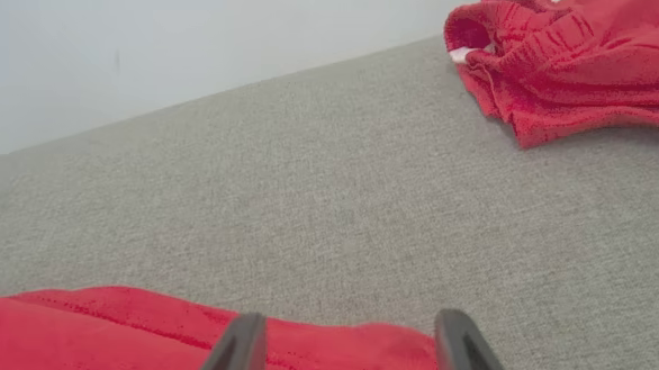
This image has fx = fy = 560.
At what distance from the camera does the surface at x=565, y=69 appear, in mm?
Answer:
252 millimeters.
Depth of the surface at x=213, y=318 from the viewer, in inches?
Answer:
7.9 inches.
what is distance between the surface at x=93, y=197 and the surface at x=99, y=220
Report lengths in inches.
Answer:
1.3 inches.
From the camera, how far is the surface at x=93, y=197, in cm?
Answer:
32.4 centimeters.
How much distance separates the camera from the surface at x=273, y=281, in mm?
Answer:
226 millimeters.
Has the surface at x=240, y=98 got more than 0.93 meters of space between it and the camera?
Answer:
No.
